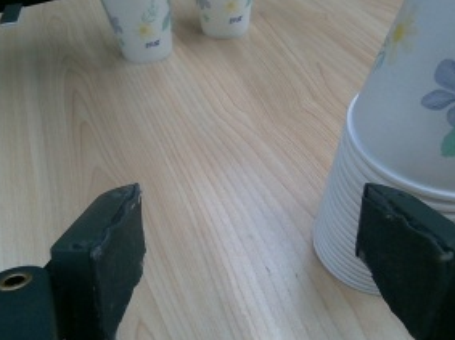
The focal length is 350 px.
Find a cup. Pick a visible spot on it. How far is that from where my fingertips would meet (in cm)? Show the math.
Where the fingertips would meet: pixel (250, 209), depth ≈ 11.2 cm
Cup: pixel (139, 15), depth ≈ 31.4 cm
Ahead = object depth - fingertip depth = 31.4 - 11.2 = 20.2 cm
Right of the fingertips ≈ -8.4 cm
Down from the fingertips ≈ -16.4 cm
Total distance = √(ahead² + right² + down²) = √(20.2² + (-8.4)² + (-16.4)²) = 27.3 cm
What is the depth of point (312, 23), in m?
0.386
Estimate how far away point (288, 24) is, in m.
0.385
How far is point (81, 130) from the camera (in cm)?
29.6
